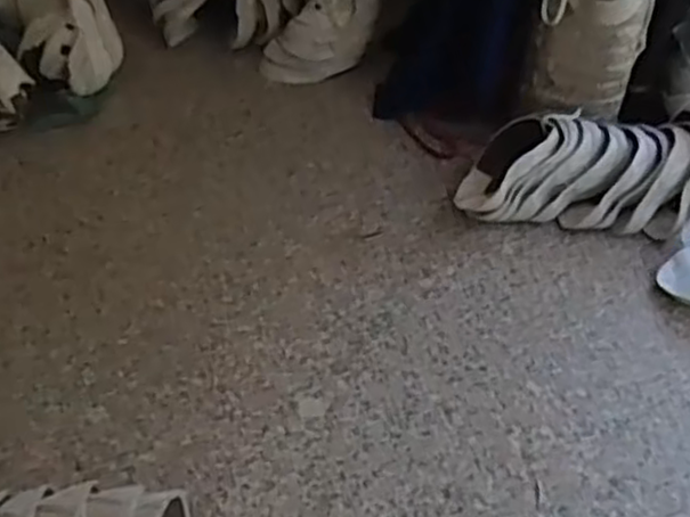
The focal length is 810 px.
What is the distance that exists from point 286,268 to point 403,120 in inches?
18.69

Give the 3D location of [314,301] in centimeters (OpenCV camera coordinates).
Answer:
(-4.4, 6.0, 114.6)

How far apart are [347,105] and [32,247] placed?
0.649m

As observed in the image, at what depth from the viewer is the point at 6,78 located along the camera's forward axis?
1369mm

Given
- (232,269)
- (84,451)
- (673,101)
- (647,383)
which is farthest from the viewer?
(673,101)

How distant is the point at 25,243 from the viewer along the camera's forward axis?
3.943 ft

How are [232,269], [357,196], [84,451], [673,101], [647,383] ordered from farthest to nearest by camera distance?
[673,101], [357,196], [232,269], [647,383], [84,451]

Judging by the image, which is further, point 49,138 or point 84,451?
point 49,138

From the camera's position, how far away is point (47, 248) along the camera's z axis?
47.09 inches

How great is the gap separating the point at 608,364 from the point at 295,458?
0.440 meters

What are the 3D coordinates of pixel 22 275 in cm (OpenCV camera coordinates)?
(-45.9, 2.3, 115.3)

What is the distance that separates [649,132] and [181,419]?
86.4 cm

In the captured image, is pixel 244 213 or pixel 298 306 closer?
pixel 298 306

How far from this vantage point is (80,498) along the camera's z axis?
2.509 feet

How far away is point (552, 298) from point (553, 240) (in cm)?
13.4

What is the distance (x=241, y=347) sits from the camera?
1.076m

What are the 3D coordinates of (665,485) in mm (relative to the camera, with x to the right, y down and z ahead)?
(371, 263, 958)

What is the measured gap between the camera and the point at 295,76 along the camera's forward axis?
1.610 m

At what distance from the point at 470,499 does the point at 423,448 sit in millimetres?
82

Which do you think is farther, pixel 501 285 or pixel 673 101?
pixel 673 101

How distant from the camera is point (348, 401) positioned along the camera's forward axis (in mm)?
1017

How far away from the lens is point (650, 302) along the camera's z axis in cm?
118.5

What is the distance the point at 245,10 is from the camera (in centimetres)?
167.6
